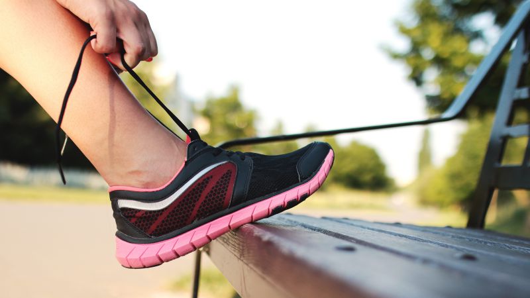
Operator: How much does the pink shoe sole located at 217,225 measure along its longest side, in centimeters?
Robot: Around 26.4 centimeters long.
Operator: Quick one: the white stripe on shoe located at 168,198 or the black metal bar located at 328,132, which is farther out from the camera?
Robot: The black metal bar is deeper.
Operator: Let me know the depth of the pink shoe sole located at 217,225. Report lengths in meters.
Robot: The depth is 0.807 meters.
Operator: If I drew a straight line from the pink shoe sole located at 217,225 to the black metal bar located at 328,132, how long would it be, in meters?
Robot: Best guess: 0.497 meters.
